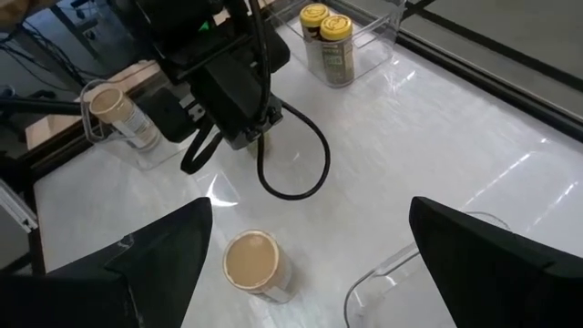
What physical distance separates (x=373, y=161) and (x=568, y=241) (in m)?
0.241

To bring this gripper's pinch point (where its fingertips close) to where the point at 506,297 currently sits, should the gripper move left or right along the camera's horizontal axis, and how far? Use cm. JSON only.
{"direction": "right", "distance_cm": 3.9}

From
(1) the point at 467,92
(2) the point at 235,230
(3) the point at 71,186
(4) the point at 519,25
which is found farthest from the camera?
(4) the point at 519,25

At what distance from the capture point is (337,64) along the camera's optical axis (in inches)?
19.49

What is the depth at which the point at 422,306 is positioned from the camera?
33.4cm

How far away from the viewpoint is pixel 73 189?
0.551 m

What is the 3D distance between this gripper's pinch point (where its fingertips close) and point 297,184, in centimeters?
34.4

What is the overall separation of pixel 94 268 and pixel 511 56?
1988 mm

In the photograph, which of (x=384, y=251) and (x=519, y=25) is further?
(x=519, y=25)

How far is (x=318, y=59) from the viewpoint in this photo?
517 mm

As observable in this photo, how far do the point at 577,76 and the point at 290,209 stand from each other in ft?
5.639

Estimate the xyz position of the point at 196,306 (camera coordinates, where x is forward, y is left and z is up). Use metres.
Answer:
(0.388, 0.124, -0.189)

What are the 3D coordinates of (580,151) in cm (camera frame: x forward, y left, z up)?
(38.7, -38.4, 1.6)

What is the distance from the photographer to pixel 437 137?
1.454 feet

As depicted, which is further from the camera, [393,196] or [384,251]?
[393,196]

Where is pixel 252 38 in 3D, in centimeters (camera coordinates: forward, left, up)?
(24.2, 3.1, 10.3)

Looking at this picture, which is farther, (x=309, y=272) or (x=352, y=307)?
(x=309, y=272)

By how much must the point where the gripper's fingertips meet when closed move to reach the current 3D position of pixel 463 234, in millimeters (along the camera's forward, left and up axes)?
(-30, -36, -1)

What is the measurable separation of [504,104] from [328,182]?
0.975 ft

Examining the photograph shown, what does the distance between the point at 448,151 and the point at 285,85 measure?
31.1 cm

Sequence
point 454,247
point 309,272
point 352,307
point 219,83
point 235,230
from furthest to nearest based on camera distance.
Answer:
point 235,230
point 309,272
point 352,307
point 219,83
point 454,247

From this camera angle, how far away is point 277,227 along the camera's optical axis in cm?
42.3

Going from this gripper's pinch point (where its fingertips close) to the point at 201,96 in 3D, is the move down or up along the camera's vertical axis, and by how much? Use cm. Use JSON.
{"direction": "up", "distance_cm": 7.4}

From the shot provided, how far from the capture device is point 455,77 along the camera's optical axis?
0.495 m

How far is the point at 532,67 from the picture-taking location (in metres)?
1.464

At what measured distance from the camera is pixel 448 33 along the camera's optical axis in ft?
5.673

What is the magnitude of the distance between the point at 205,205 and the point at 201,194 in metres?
0.400
